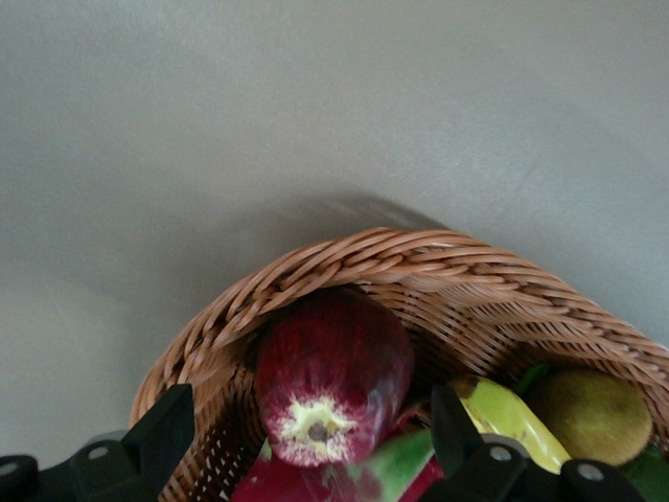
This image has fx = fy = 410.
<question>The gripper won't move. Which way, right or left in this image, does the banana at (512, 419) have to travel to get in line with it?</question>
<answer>left</answer>
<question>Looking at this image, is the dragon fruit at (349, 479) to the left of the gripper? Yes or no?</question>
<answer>no</answer>
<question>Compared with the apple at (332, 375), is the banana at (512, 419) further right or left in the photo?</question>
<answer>right</answer>
